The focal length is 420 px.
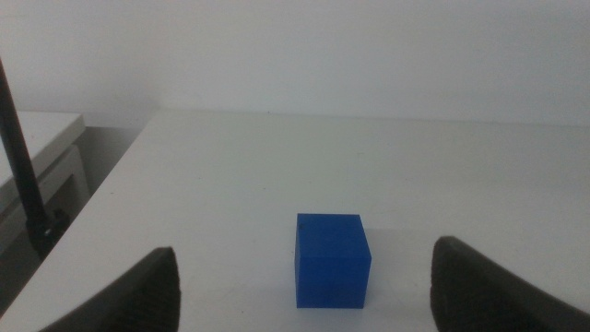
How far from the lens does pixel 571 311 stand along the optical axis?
7.6 centimetres

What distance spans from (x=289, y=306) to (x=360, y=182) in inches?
7.87

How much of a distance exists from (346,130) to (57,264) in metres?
0.394

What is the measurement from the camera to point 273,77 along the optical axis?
61.6cm

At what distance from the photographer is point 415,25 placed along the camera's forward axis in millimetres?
573

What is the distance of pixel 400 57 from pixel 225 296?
1.394 feet

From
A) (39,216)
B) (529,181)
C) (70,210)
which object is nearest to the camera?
(39,216)

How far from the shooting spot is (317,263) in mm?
287

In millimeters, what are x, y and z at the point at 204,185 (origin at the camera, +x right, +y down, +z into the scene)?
(-105, 19, 461)

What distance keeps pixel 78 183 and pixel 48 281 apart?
0.330 metres

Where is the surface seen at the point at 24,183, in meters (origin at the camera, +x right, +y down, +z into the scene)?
(-0.286, 0.016, 0.435)

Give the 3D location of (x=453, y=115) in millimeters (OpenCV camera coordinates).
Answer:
(233, -80, 636)

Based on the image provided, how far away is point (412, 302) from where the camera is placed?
0.324 m

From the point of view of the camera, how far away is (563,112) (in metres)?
0.628

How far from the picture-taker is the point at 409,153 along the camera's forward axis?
0.544m

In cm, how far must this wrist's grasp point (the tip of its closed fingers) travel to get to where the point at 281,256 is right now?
25.1

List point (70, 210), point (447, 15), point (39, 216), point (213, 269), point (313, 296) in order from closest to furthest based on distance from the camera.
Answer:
1. point (313, 296)
2. point (213, 269)
3. point (39, 216)
4. point (447, 15)
5. point (70, 210)

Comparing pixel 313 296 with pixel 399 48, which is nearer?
pixel 313 296

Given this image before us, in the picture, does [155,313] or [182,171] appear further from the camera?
[182,171]

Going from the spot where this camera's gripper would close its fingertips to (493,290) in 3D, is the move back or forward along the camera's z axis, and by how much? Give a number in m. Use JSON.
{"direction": "back", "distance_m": 0.033}

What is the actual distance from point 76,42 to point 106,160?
0.192m

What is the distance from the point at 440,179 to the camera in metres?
0.489

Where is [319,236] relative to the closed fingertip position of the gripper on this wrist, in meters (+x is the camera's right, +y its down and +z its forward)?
(0.011, 0.021, 0.185)

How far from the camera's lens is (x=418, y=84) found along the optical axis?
0.614 meters

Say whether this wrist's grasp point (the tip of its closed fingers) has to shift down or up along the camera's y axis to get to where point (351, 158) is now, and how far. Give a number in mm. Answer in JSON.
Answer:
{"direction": "up", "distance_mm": 41}

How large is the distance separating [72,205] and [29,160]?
20.3 centimetres

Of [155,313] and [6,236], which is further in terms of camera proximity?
[6,236]
